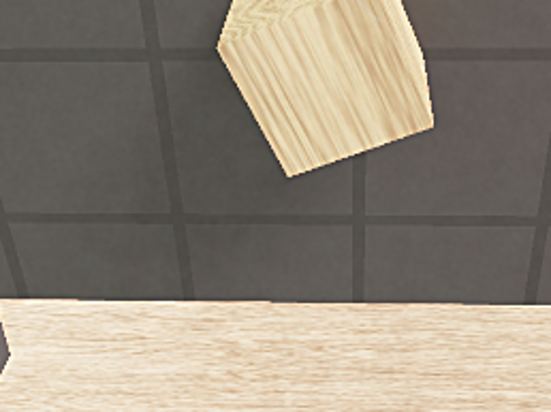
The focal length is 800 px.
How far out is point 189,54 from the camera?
183 mm

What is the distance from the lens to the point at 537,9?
16.9cm

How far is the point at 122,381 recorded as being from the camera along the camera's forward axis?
1472mm

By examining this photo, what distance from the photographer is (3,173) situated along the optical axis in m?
0.208

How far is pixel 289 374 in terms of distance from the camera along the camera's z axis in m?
1.429

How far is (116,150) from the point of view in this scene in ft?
0.657

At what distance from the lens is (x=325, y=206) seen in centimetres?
20.5

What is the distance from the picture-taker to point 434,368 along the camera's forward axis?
54.80 inches

